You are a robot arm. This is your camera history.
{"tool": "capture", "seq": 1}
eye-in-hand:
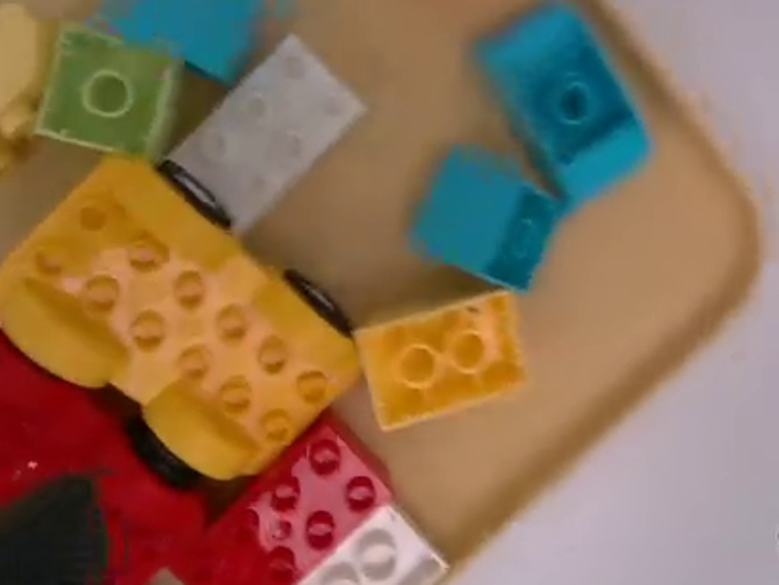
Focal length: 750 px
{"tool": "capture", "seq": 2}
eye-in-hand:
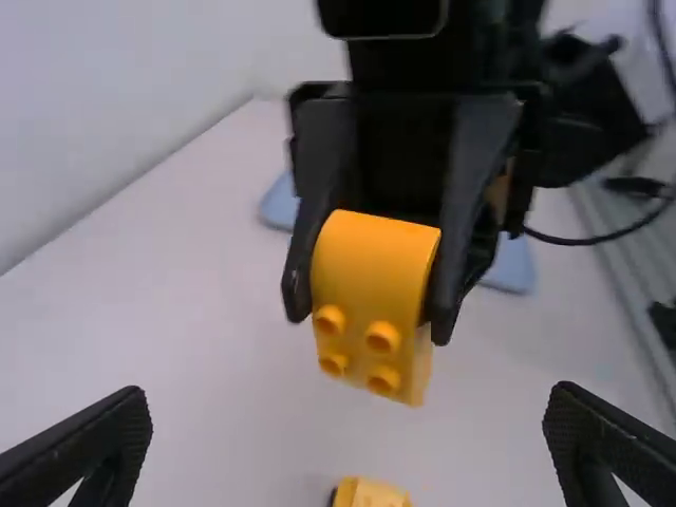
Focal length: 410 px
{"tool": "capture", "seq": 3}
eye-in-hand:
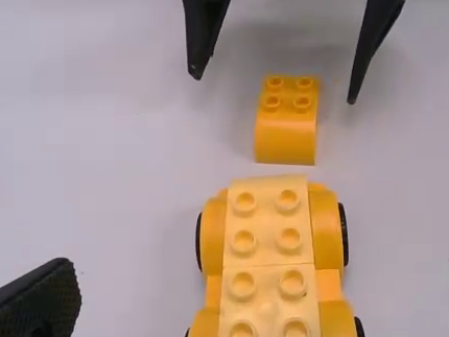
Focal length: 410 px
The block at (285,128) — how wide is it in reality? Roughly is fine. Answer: Best guess: 3 cm.
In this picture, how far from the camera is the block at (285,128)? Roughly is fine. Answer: I'd estimate 21 cm.
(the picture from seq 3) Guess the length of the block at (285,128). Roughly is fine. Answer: Looks like 5 cm.
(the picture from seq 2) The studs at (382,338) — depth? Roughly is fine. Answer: Somewhere near 10 cm.
